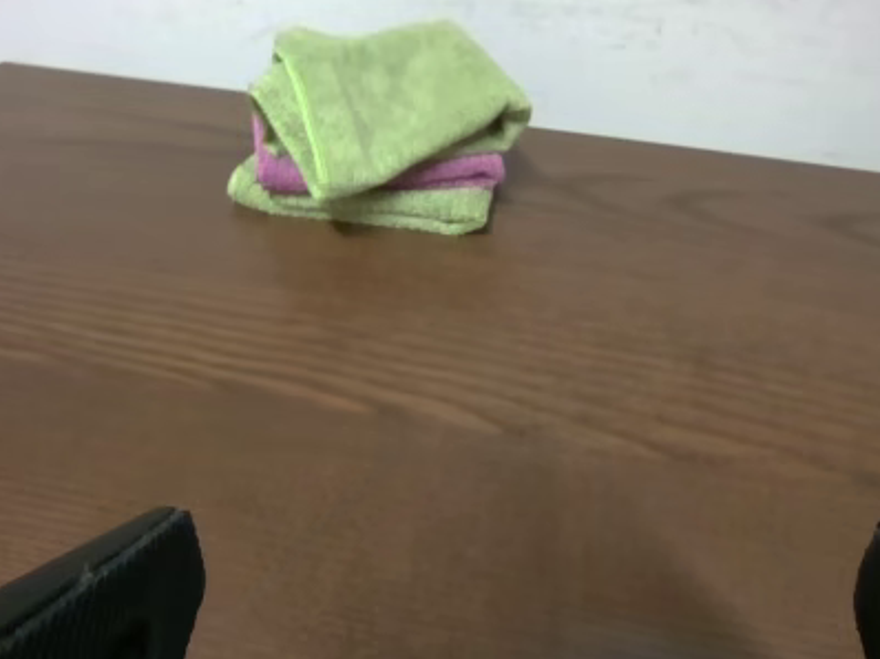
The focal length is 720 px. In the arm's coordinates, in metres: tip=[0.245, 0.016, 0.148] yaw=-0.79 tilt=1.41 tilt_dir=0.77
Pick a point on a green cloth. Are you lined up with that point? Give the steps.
Green cloth: pixel (394, 98)
Spot straight below the gripper: below the picture
Gap right in the picture ≈ -0.078 m
Gap up in the picture ≈ 0.379 m
Picture right, in the arm's axes = (cos(yaw), sin(yaw)) = (cos(-0.79), sin(-0.79)) = (0.704, -0.710)
Picture up, in the arm's axes = (-sin(yaw), cos(yaw)) = (0.710, 0.704)
Move = gap right × picture right + gap up × picture up = -0.078 × (0.704, -0.710) + 0.379 × (0.710, 0.704) = (0.214, 0.322) m
Goal = tip + move = (0.245, 0.016) + (0.214, 0.322) = (0.459, 0.338) m
Length of the move = √(0.214² + 0.322²) = 0.387 m
Lined up (within 0.02 m)? 0.387 ≥ 0.02, so no
